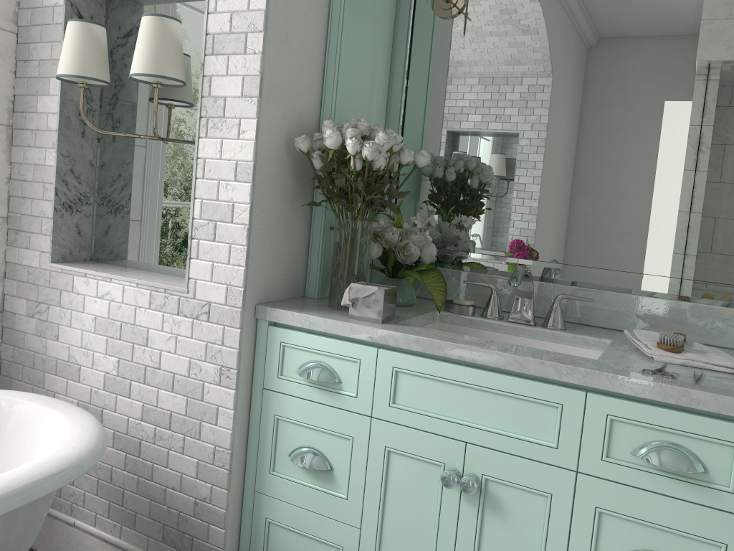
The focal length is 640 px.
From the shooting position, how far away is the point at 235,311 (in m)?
2.04

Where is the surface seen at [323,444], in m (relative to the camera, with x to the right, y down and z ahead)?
(-0.14, 0.62, 2.00)

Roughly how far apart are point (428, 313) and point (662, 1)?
134 cm

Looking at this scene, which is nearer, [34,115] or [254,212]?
[254,212]

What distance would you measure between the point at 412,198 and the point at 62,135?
138 cm

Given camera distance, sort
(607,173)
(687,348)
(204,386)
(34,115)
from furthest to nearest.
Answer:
(34,115) > (607,173) > (204,386) > (687,348)

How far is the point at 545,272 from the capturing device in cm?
236

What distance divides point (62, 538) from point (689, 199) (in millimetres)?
2636

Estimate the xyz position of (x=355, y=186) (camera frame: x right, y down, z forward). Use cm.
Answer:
(-4, -20, 204)

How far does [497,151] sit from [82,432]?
5.64 feet

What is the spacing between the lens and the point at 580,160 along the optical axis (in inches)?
90.8

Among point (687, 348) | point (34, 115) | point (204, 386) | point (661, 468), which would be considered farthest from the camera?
point (34, 115)

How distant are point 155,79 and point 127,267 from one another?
760mm

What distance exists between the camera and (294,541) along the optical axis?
206cm

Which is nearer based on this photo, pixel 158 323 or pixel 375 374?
pixel 375 374

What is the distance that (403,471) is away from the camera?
1.87m

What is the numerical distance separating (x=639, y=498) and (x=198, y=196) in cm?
156

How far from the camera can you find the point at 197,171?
6.90ft

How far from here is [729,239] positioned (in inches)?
82.5

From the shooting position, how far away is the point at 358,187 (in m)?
2.05

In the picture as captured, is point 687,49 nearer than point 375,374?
No

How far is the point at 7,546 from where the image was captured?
161cm

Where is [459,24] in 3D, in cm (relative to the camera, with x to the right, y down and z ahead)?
(36, -88, 251)
